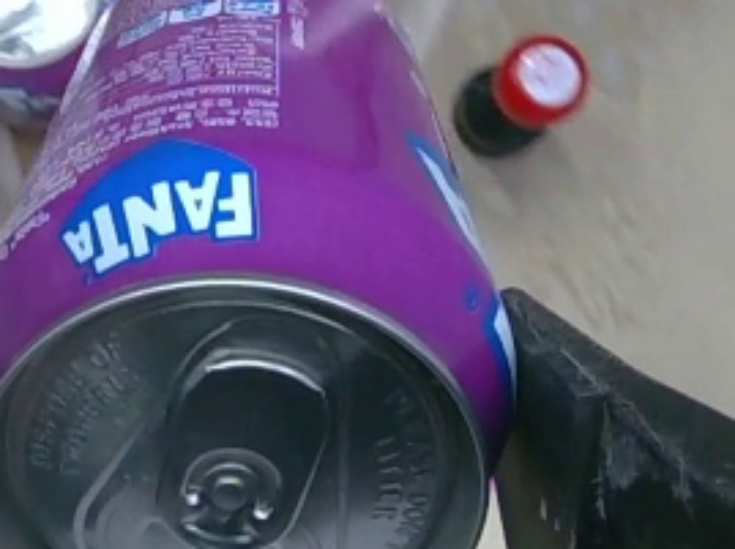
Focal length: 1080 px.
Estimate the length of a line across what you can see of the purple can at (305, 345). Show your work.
Real size ≈ 6.0 cm
Opposite edges: (15, 210), (500, 437)
Size in the image = √((500 - 15)² + (437 - 210)²) = 535 px
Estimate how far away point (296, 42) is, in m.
0.147
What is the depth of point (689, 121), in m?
0.493
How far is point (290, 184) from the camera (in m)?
0.113
